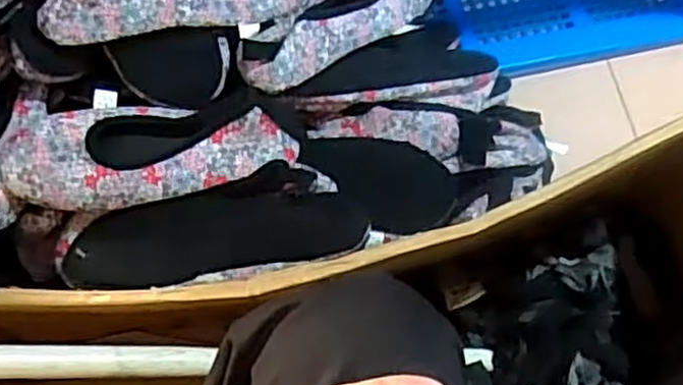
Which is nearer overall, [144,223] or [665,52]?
[144,223]

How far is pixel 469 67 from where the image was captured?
31.26 inches

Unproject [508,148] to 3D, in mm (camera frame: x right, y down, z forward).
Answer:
(169, -45, 768)

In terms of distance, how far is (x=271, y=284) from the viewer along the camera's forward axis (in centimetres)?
58.2

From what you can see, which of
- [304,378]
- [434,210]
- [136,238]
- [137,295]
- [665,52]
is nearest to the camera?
[304,378]

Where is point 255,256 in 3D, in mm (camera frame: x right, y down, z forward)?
(-75, 56, 666)

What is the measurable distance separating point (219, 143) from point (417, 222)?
20.2 cm

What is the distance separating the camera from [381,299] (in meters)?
0.405

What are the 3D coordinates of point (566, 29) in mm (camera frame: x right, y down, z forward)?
(304, -220, 1022)

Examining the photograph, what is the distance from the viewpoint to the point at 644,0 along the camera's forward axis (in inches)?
41.24

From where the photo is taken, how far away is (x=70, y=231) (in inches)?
27.44

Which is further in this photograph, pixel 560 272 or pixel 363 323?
pixel 560 272

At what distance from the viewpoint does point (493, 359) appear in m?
0.777

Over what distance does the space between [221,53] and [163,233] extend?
19.3 centimetres

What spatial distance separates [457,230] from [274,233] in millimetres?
167

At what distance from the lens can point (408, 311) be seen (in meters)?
0.410

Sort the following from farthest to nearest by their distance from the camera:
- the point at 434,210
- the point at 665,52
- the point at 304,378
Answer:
the point at 665,52 → the point at 434,210 → the point at 304,378

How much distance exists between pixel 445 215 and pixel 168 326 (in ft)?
1.205

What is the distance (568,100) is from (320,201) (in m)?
0.484

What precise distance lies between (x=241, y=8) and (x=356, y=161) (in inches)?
7.27

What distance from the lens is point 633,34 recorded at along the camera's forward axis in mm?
1024

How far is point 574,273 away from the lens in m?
0.769
